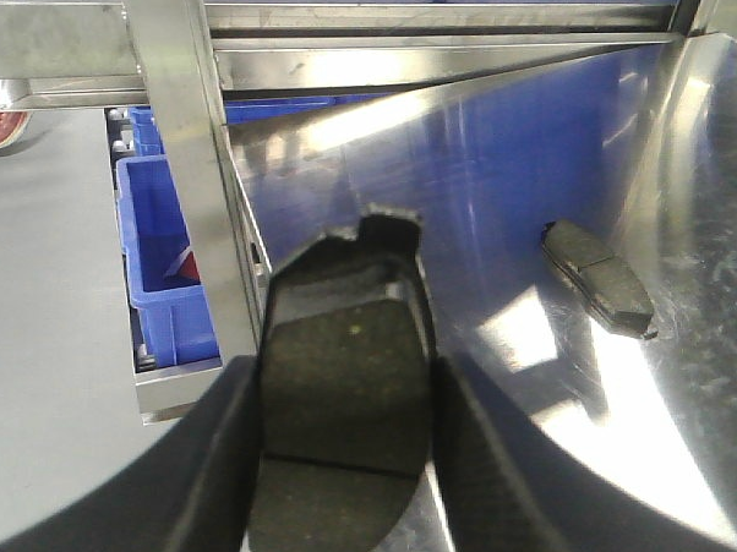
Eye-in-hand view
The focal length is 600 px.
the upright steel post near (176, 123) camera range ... 22 in
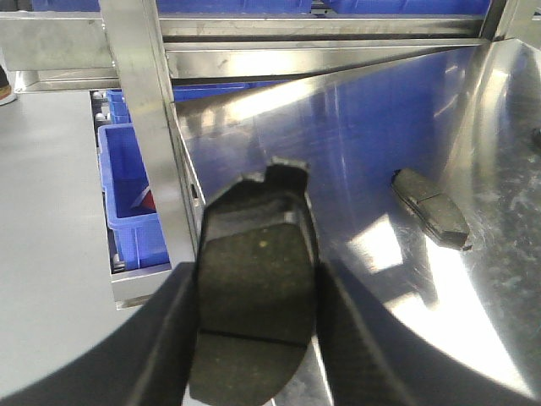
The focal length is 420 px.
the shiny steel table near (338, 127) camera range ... 22 in
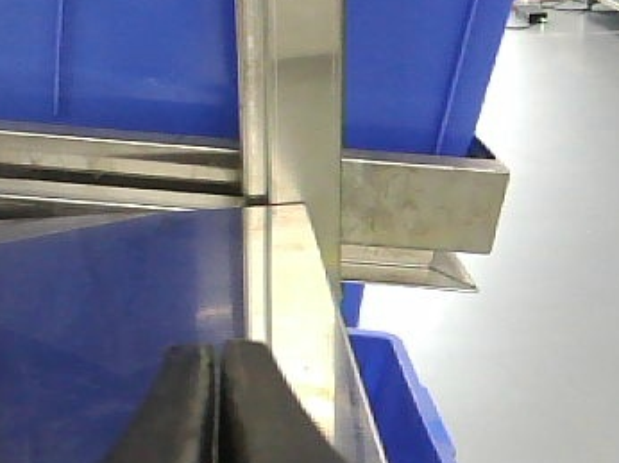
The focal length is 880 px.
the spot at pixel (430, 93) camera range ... 27 in
